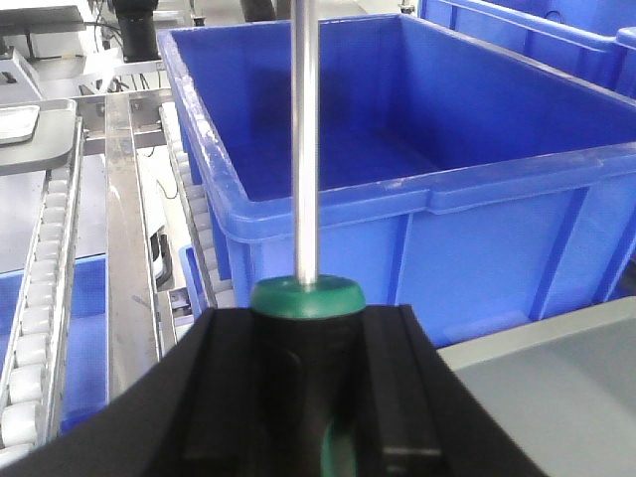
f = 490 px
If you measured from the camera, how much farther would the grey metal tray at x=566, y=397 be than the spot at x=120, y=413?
283 mm
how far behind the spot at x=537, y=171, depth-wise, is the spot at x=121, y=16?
766 mm
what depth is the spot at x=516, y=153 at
522 mm
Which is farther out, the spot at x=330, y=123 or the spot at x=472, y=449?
The spot at x=330, y=123
